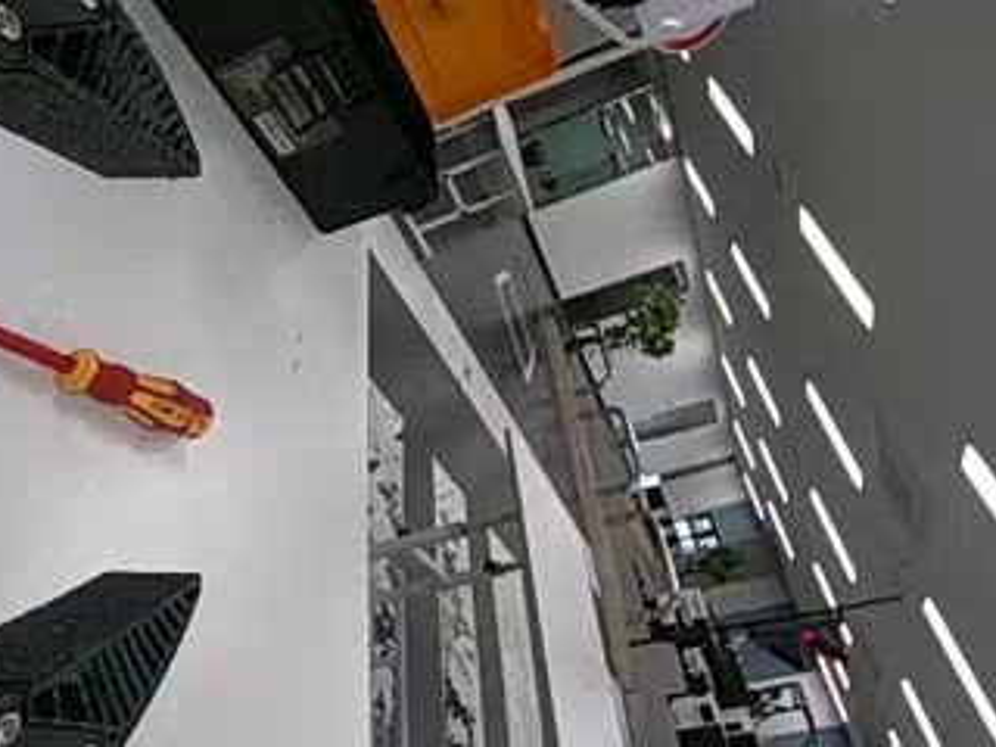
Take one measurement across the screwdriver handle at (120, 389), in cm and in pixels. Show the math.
Actual size: about 9.5 cm
Opposite edges: (67, 370), (210, 423)
Apparent size = sqrt((210 - 67)^2 + (423 - 370)^2) = 153 px
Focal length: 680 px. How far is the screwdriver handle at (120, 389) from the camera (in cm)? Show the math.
Distance = focal length * actual size / apparent size = 680 * 9.5 / 153 = 42.2 cm
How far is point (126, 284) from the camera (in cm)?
45.2
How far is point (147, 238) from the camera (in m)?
0.49
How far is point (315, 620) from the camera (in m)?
0.54
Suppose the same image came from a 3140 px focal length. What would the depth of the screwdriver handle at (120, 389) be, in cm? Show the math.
Distance = focal length * actual size / apparent size = 3140 * 9.5 / 153 = 195.0 cm
